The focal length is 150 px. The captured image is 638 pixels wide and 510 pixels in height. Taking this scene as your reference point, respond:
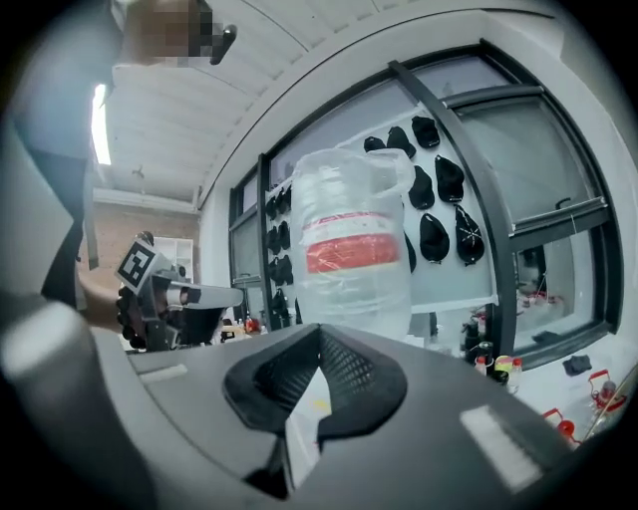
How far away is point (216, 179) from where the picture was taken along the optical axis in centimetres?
195.1

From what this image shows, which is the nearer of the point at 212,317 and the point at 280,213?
the point at 212,317

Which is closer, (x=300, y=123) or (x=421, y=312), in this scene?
(x=421, y=312)

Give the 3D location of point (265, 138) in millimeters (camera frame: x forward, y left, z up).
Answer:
(1422, 635, 1299)

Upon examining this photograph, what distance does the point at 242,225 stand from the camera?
6.149 feet

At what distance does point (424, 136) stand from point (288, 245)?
49.96 inches

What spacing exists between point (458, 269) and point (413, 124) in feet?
2.852

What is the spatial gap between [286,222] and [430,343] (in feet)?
4.757

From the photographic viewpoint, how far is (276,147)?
5.059ft

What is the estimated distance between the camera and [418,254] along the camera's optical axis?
716 millimetres

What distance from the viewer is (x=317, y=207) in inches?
11.19

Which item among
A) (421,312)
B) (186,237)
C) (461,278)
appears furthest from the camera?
(186,237)

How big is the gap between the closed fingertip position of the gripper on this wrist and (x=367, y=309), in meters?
0.169

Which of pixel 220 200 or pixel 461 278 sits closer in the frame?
pixel 461 278

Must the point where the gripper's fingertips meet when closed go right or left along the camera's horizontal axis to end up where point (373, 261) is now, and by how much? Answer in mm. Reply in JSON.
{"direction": "right", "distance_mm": 97}

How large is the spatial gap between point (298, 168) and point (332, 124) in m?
1.265

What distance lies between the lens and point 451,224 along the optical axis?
2.005ft

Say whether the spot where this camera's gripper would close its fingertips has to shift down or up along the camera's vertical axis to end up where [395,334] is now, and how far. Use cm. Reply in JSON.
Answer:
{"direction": "down", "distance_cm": 10.2}

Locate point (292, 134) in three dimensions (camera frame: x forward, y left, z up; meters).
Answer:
(1.389, 0.315, 1.289)

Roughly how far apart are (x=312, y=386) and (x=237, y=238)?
213.3cm

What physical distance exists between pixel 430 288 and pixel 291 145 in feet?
5.912

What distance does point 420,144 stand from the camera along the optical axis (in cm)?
68.1

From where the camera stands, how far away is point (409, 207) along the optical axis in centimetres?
74.4

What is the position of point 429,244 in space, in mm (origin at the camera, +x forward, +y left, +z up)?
(645, -526, 39)

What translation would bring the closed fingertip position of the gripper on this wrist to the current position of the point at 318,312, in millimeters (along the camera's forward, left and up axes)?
(170, -2, -61)

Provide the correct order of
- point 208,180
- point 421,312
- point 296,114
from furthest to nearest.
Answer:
point 208,180
point 296,114
point 421,312

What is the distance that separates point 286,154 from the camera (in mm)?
1489
